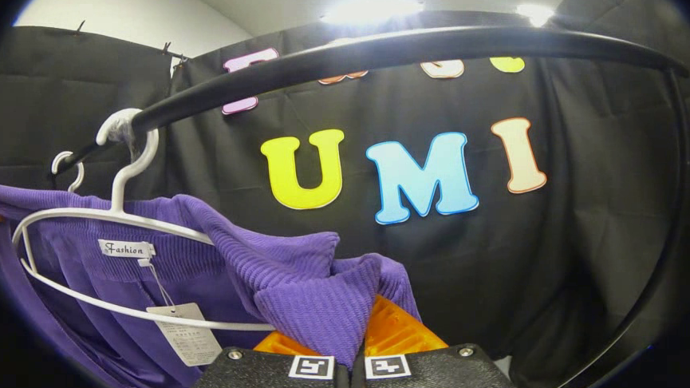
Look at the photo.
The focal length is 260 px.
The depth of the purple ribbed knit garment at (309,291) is 12 centimetres.
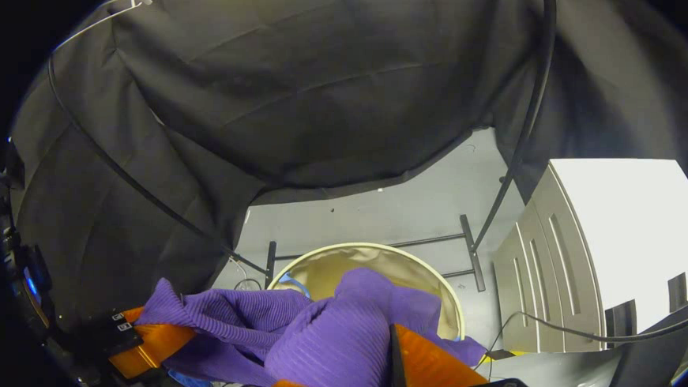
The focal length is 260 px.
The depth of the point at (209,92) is 89 centimetres.
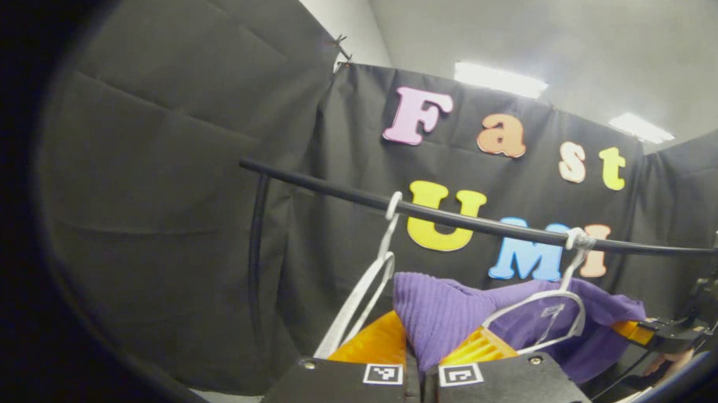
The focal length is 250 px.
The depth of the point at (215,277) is 81 centimetres.
